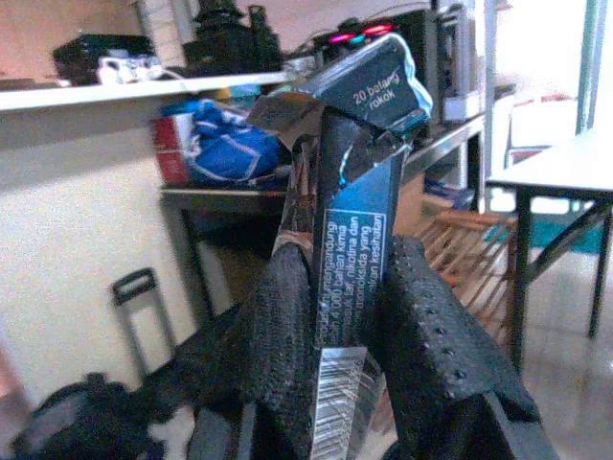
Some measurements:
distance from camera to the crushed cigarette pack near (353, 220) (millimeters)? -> Around 81 mm.
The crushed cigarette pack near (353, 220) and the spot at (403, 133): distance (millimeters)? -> Around 22 mm.
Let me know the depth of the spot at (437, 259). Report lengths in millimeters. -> Around 1009 mm.
